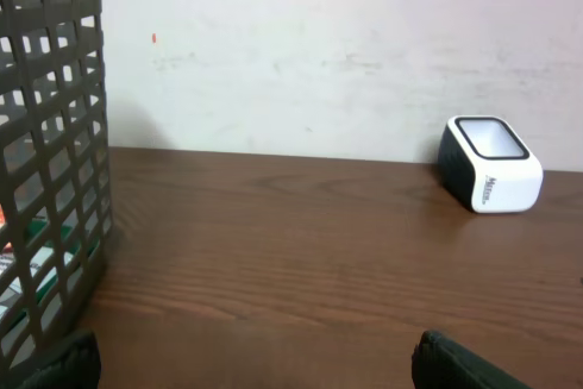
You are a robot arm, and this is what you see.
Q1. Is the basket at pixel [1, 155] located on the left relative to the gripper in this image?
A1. yes

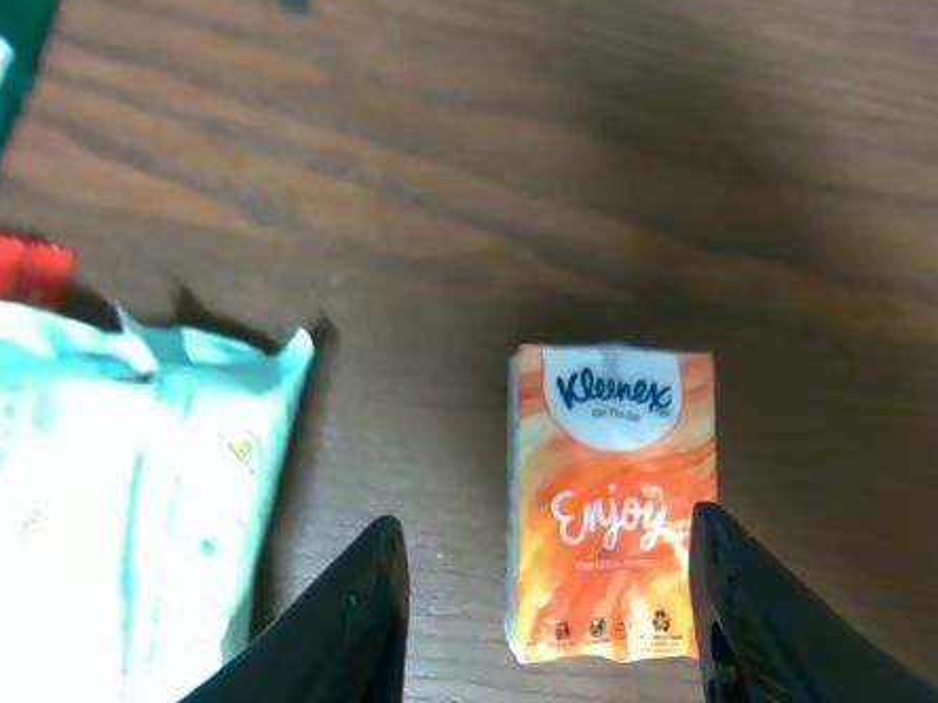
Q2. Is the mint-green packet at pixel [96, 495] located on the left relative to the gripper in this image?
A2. yes

